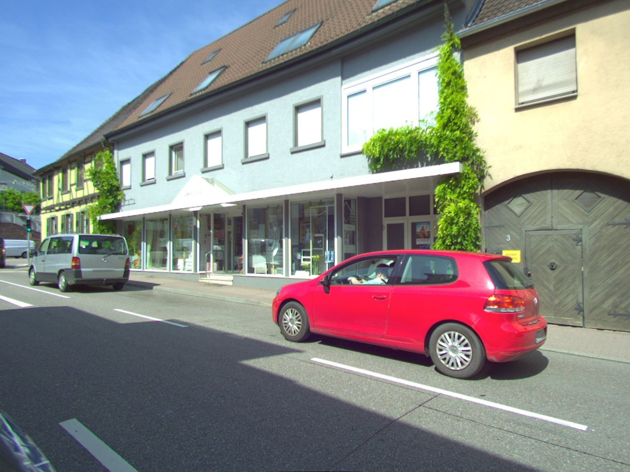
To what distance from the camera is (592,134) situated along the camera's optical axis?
7.09 m

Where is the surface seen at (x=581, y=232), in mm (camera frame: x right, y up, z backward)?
(5126, 65, -7466)

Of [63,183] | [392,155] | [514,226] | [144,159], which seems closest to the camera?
[514,226]

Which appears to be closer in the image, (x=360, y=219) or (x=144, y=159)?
(x=360, y=219)

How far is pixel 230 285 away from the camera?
14.1 metres

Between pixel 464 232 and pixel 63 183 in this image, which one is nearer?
pixel 464 232

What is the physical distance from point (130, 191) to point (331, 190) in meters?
12.6

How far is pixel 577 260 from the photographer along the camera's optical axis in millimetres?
7462

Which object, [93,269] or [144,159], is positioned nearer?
[93,269]

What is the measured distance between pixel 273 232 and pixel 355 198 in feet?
11.1

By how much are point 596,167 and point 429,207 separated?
4.35m

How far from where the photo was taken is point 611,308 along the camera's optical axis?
7095 millimetres

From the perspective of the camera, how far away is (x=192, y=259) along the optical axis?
51.8 ft

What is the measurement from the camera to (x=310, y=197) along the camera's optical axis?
11.8 m

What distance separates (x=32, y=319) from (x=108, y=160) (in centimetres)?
1447

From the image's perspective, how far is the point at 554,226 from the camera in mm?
7744

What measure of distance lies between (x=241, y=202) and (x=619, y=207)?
9.51 m

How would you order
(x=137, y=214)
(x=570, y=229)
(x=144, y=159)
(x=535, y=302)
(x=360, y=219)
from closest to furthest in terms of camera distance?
(x=535, y=302) → (x=570, y=229) → (x=360, y=219) → (x=137, y=214) → (x=144, y=159)

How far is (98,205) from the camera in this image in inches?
842

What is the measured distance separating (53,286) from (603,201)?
49.9 ft

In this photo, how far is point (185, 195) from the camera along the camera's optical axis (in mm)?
14463

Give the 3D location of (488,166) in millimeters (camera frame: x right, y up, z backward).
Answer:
(3717, 1438, -8349)

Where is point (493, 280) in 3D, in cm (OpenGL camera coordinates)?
(198, -48, -433)
